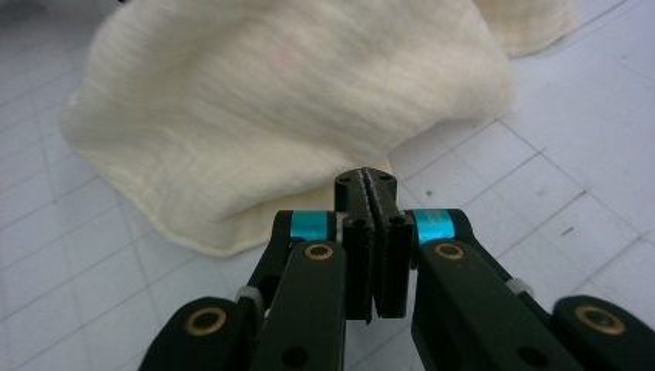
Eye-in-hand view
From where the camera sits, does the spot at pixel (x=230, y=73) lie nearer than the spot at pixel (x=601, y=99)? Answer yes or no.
yes
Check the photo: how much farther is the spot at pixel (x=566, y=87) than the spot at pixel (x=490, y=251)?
28 mm
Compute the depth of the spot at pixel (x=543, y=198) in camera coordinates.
114 mm
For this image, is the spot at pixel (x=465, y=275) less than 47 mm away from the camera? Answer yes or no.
no
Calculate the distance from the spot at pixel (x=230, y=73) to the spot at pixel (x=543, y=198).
110 mm
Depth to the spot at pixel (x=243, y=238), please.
105 mm
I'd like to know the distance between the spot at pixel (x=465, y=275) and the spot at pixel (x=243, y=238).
67 mm
